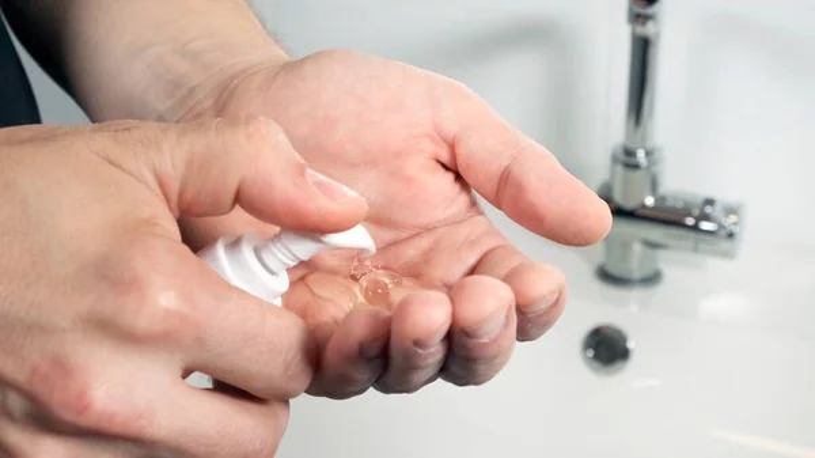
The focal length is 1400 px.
The scene depth at the white pump dispenser @ (x=276, y=257) is 48.1 cm.
